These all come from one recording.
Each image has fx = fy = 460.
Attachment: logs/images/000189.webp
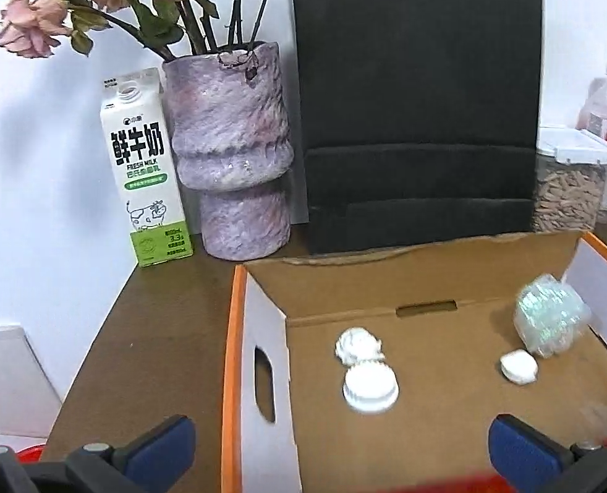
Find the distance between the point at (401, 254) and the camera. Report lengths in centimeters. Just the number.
39.7

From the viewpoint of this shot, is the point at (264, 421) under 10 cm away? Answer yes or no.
no

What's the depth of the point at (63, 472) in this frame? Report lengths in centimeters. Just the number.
8.1

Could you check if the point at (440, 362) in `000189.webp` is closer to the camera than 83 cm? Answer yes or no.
yes

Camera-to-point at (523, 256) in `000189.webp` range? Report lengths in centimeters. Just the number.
40.3

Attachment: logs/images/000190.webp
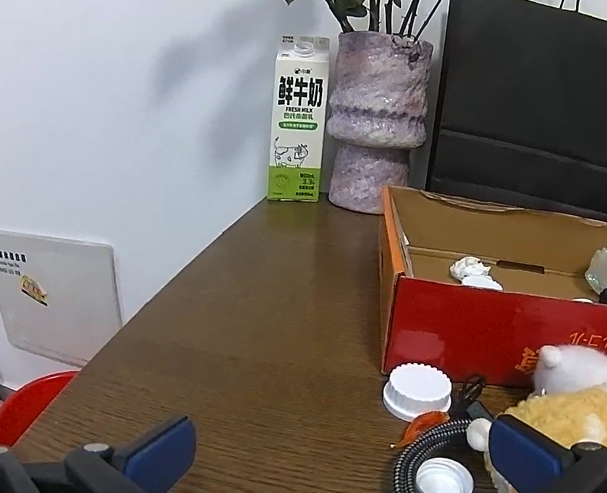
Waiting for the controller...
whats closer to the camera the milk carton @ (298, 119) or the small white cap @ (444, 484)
small white cap

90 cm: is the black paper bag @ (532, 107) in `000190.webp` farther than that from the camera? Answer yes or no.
no

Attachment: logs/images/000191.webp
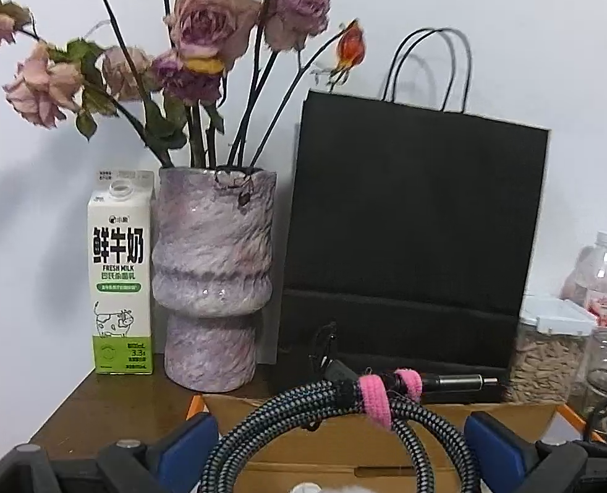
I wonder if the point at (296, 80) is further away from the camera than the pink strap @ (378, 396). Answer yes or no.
yes

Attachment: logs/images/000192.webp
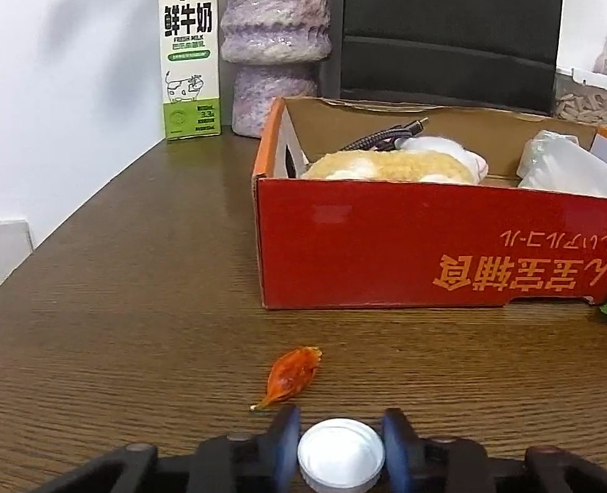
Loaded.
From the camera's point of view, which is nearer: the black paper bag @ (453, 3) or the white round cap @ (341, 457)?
white round cap

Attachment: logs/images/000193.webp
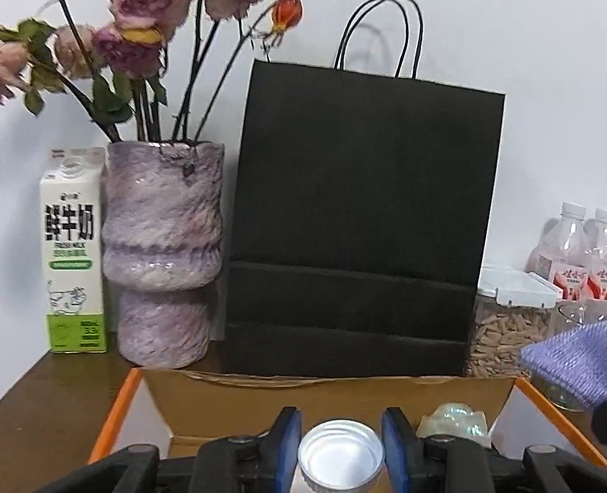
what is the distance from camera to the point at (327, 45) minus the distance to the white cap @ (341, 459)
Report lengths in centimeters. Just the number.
38.4

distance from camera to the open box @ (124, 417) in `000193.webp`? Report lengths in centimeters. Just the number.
27.9

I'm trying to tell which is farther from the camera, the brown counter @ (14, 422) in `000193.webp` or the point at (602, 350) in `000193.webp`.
brown counter @ (14, 422) in `000193.webp`

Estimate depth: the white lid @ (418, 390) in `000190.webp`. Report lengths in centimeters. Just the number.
24.9

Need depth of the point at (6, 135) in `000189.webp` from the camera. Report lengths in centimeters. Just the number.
59.0

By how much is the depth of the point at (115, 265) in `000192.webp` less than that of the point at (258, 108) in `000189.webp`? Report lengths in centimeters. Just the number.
17.4

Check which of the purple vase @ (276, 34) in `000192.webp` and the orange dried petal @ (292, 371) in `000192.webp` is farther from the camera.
purple vase

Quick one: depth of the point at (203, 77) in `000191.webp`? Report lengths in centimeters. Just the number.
35.2

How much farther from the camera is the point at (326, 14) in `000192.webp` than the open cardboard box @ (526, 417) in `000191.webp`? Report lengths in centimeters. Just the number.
14.2

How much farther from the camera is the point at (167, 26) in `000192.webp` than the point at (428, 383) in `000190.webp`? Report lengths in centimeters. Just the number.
25.2

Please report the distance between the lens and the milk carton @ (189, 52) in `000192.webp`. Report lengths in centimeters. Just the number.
52.7

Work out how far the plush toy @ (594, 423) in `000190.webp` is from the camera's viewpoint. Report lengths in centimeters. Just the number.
15.7

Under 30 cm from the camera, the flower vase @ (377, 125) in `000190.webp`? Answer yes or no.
no

